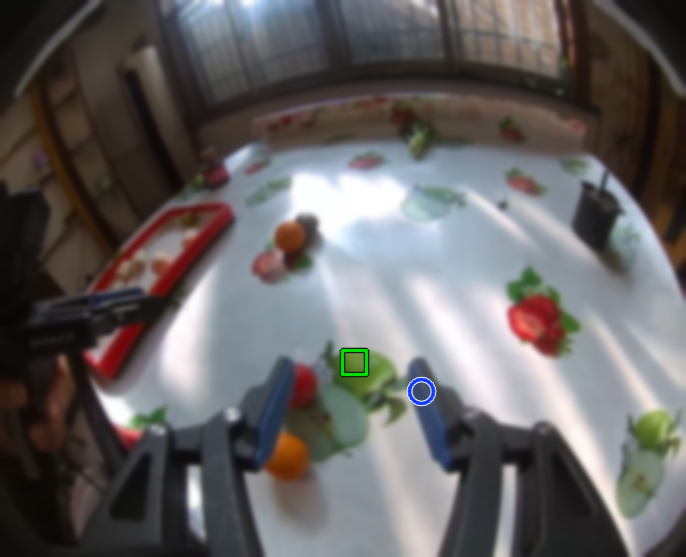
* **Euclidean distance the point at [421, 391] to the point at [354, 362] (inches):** 3.9
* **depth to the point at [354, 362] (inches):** 7.6
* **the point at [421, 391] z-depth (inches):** 3.8
